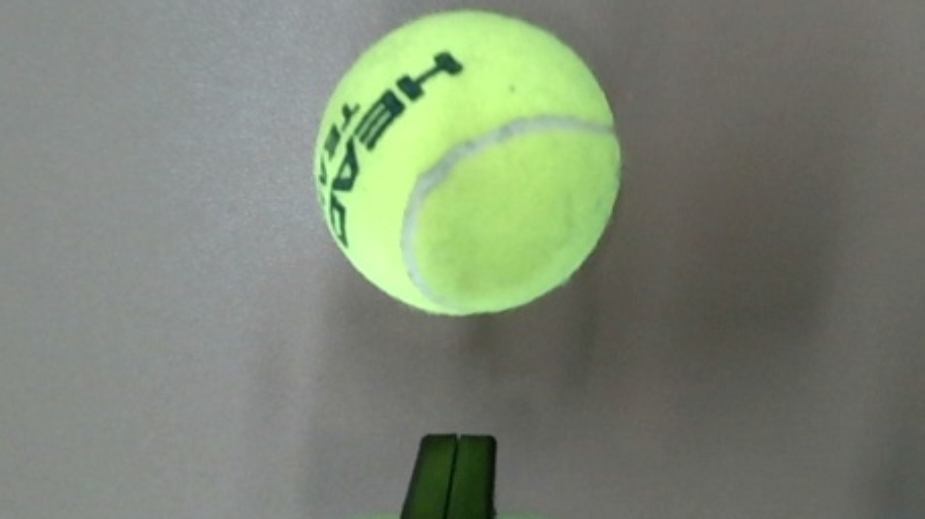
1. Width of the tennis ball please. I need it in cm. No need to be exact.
approx. 6 centimeters
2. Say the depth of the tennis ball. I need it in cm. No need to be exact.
approx. 15 centimeters
